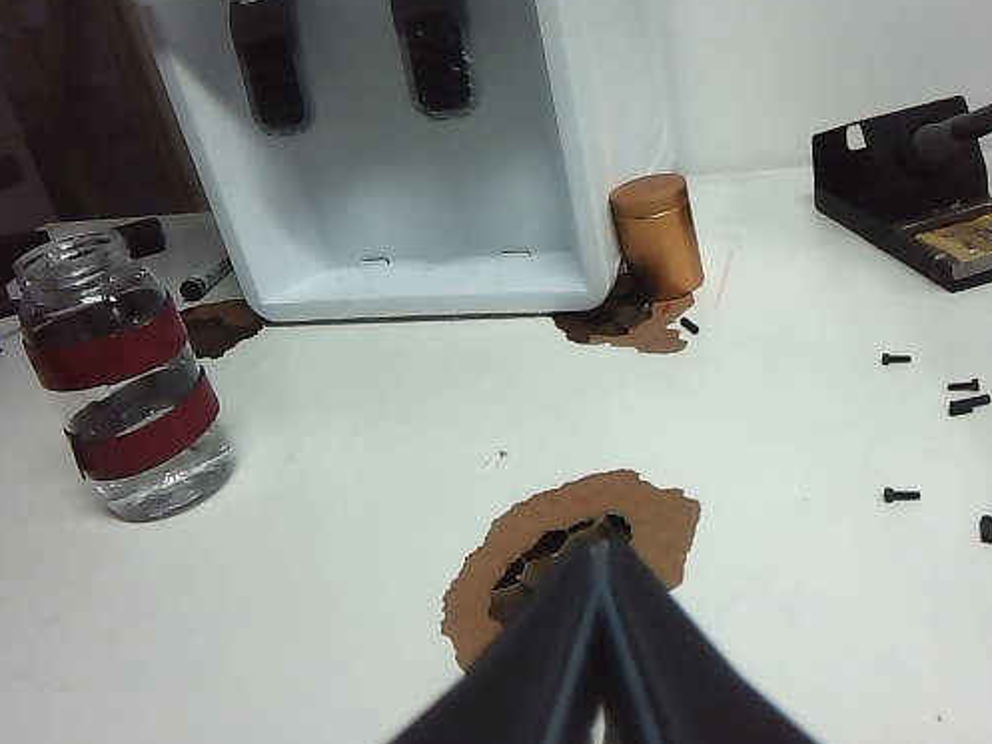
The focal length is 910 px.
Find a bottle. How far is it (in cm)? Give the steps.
Location: (102, 330)
Opposite edges: (60, 239), (181, 509)
Size in pixels = √((181 − 60)² + (509 − 239)²) = 296 px
Real size ≈ 13.5 cm
Depth = focal length × real size ÷ size in pixels = 910 × 13.5 ÷ 296 = 41.5 cm
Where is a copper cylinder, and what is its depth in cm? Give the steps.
Location: (653, 204)
Opposite edges: (645, 179), (670, 298)
Size in pixels = √((670 − 645)² + (298 − 179)²) = 122 px
Real size ≈ 7.4 cm
Depth = focal length × real size ÷ size in pixels = 910 × 7.4 ÷ 122 = 55.2 cm
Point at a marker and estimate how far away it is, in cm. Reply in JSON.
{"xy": [196, 286], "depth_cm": 69.0}
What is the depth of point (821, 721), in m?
0.28
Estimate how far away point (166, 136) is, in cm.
211.3
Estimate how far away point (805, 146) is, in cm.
73.0
